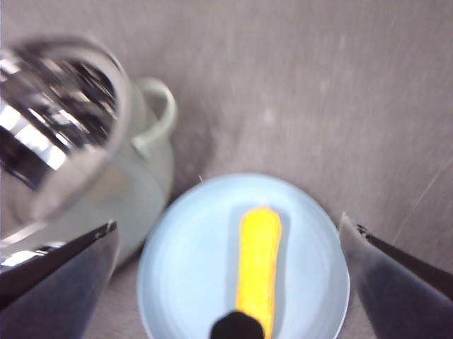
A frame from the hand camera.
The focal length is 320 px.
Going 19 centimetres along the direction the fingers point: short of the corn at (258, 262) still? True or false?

False

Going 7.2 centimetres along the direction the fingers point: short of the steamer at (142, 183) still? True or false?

True

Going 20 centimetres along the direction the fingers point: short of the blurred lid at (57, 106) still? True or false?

True

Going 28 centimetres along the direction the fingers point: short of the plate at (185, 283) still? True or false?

False

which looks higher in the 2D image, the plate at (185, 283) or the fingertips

The fingertips

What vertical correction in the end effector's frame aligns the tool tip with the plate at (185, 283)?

15.5 centimetres down

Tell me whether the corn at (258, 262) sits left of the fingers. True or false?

False

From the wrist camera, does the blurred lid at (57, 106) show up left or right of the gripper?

left

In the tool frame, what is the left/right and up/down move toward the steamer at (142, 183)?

8.3 centimetres to the left / 4.9 centimetres down

